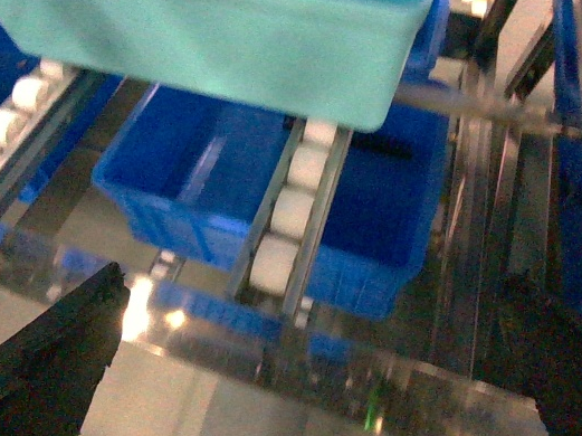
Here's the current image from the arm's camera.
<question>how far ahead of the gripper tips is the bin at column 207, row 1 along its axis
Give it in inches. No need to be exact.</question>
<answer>~8 inches.</answer>
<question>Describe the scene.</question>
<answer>The view looks down on a metal rack fitted with rails of white rollers. A pale teal object sits across the top of the rails, and a blue plastic bin is visible beneath them. Dark, blurry shapes show at the lower left and right edges.</answer>
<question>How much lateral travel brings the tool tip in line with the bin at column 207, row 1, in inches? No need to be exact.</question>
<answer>Left 2 inches.</answer>
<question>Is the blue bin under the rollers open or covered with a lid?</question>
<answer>It is open at the top, with no lid on it.</answer>
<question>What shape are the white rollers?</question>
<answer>Short cylinders</answer>
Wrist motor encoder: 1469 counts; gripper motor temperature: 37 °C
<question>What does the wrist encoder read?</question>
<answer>The wrist motor encoder reads 1469 counts.</answer>
